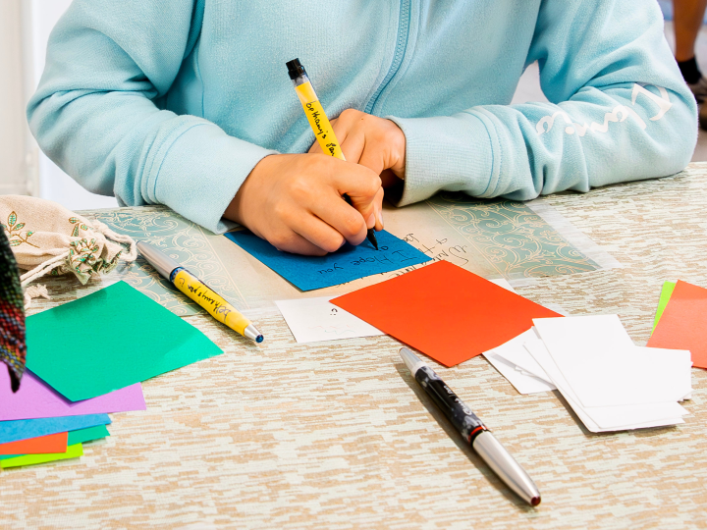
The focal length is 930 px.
- the yellow pen at pixel [318, 120] measured width: 12 mm.
- the yellow pen at pixel [318, 120] estimated length: 145 mm.
- the red paper at pixel [445, 312] real-world length: 140 mm.
- estimated depth of the blue card at pixel [334, 261]: 628 mm.
- Distance (the blue card at pixel [334, 261], the green paper at pixel [109, 343]): 178 mm.
- the blue card at pixel [334, 261] overall length: 139 mm.
